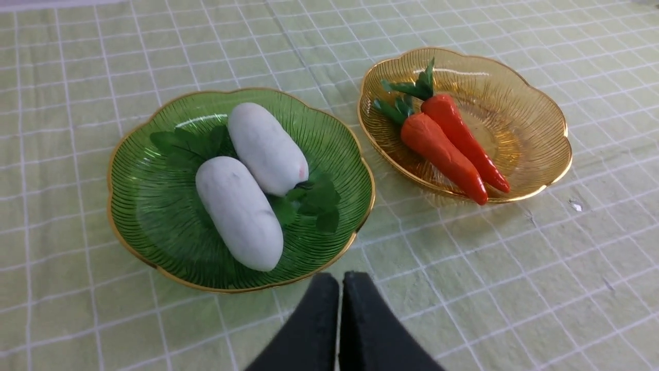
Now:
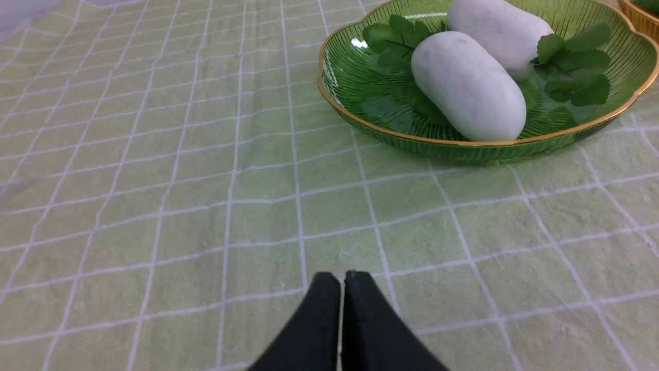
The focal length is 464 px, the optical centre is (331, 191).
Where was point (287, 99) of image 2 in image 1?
[77, 202]
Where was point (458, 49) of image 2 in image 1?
[232, 189]
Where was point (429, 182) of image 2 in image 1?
[211, 305]
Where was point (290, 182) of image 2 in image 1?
[88, 312]
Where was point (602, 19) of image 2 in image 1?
[342, 145]
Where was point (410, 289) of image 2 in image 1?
out of view
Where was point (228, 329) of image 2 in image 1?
out of view
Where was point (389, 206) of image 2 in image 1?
[178, 334]
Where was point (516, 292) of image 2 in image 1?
out of view
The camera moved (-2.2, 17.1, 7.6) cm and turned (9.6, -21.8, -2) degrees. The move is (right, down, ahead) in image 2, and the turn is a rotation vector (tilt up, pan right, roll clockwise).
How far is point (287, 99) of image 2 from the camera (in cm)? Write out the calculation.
Match in image 1: (77, 202)
Lens distortion: small
With the camera's turn undone = (77, 202) rotated by (-9.6, 21.8, 2) degrees = (272, 271)
Disparity in y = 271 - 99 = 172 px
Pixels from centre = 271 - 191 = 80 px
Depth = (focal length × move down - pixels from centre × move ahead) / disparity = (464 × 17.1 - 80 × 7.6) / 172 = (7934.4 - 608) / 172 = 7326.4 / 172 = 42.6 cm
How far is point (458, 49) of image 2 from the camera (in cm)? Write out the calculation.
Match in image 1: (232, 189)
Lens distortion: small
With the camera's turn undone = (232, 189) rotated by (-9.6, 21.8, 2) degrees = (410, 268)
Disparity in y = 268 - 49 = 219 px
Pixels from centre = 268 - 191 = 77 px
Depth = (focal length × move down - pixels from centre × move ahead) / disparity = (464 × 17.1 - 77 × 7.6) / 219 = (7934.4 - 585.2) / 219 = 7349.2 / 219 = 33.6 cm
